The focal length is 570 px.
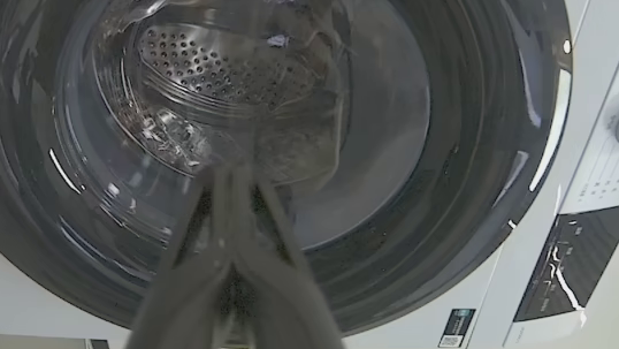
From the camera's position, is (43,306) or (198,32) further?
(43,306)

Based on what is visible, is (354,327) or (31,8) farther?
(354,327)

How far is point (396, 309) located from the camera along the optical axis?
521mm

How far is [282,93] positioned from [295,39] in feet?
0.168

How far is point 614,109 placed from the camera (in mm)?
461

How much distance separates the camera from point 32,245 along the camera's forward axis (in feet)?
1.566

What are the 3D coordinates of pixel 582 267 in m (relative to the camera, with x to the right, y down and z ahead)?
(0.260, 0.087, 0.588)

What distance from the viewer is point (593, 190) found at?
51.7 cm

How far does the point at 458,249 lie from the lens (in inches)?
19.21

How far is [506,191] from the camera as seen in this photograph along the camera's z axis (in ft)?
1.499

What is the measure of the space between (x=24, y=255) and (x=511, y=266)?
1.483ft

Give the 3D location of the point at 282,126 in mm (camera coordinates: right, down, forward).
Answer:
(-25, -42, 485)

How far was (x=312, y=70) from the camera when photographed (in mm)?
453

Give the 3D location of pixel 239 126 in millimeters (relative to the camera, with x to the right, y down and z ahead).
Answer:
(-62, -42, 483)

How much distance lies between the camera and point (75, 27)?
0.385 metres

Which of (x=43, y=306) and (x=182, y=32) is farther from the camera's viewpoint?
(x=43, y=306)

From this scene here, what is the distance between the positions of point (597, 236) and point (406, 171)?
0.690 ft

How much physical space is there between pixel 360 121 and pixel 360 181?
0.055 metres

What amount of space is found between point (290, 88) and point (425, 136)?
11.3 cm

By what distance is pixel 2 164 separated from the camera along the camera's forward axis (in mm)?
429

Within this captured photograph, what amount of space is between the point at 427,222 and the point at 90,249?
0.962 ft
